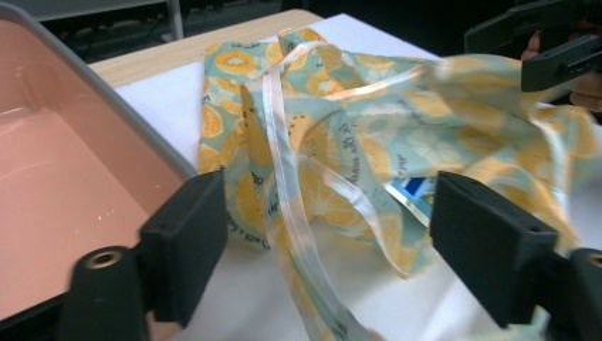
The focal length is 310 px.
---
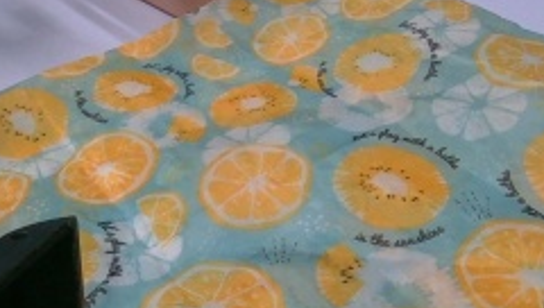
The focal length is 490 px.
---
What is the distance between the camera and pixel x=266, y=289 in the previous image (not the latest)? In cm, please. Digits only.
19.8

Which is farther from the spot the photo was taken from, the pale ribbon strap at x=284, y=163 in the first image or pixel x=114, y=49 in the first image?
pixel x=114, y=49 in the first image

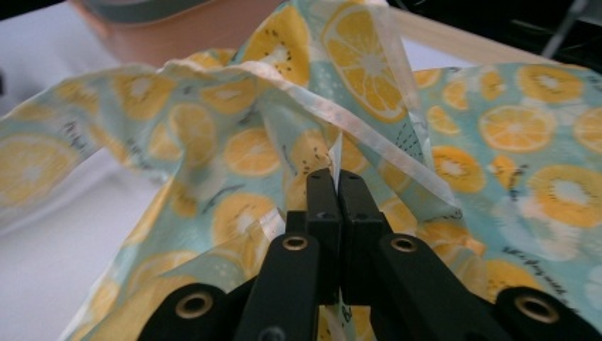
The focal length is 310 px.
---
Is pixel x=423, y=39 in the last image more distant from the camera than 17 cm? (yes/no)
Yes

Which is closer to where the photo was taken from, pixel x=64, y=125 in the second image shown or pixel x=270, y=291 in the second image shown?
pixel x=270, y=291 in the second image shown

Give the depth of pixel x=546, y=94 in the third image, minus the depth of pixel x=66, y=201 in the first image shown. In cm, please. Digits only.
-3.2

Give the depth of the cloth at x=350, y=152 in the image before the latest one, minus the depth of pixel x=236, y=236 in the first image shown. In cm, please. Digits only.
3.1

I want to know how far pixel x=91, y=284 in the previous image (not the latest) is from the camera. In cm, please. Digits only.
18.9

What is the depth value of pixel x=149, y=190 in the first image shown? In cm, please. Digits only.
19.1

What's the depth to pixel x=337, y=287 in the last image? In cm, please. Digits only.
7.7

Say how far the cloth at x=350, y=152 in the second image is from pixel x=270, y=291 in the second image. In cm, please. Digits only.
8.3

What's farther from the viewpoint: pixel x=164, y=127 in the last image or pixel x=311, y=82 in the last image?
pixel x=164, y=127 in the last image

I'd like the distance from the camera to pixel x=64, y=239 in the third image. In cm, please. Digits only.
20.2

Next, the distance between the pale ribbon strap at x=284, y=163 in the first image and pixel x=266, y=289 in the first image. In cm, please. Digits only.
12.3

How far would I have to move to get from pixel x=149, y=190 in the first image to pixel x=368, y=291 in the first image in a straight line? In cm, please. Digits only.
15.6

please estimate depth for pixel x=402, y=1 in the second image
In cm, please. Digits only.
31.1

